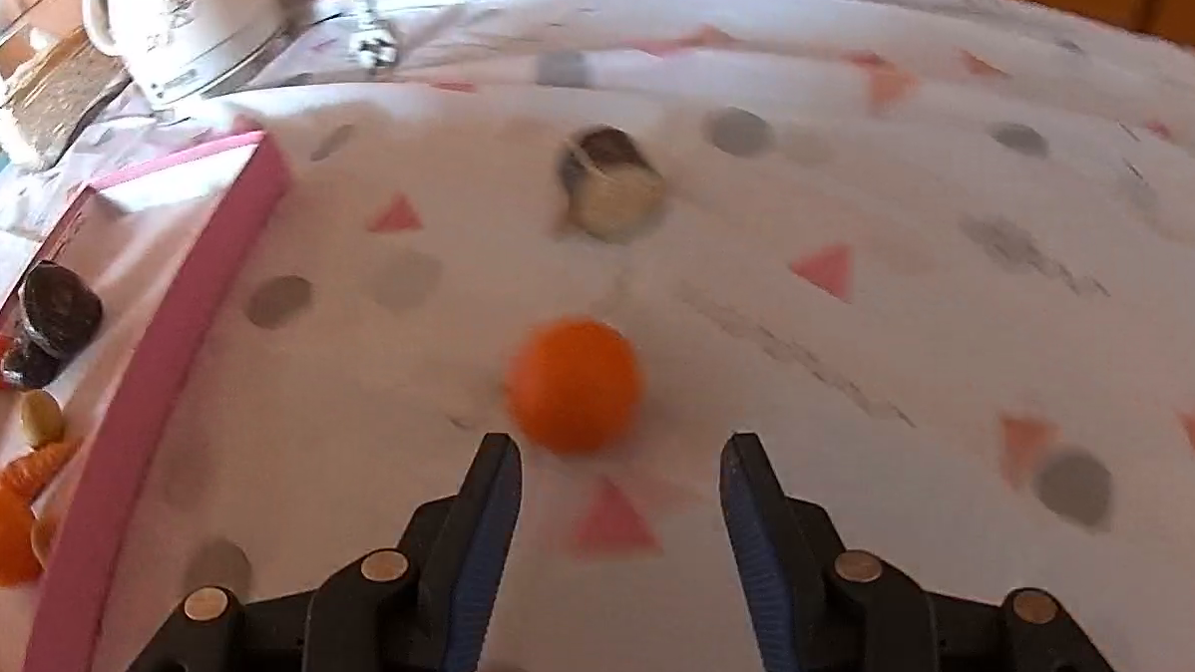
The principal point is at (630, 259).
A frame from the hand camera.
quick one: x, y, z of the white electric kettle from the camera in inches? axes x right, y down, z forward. (-13.0, -8.4, 13.6)
